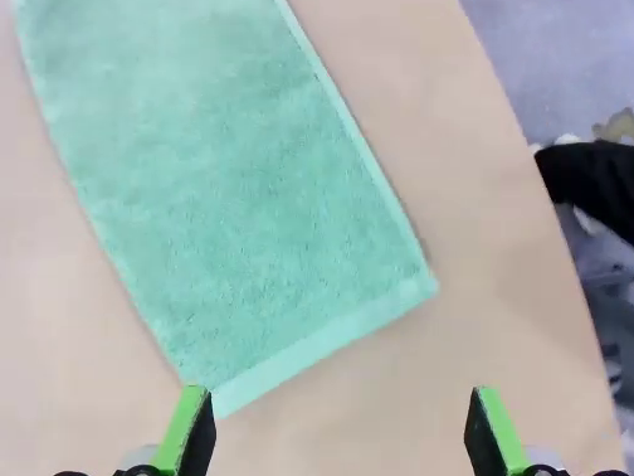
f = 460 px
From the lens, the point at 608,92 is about 45.9 inches away.
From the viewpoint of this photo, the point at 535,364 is 11.9 inches away.
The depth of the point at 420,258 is 11.5 inches.
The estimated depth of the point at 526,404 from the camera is 12.0 inches.
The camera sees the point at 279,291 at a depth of 11.5 inches.
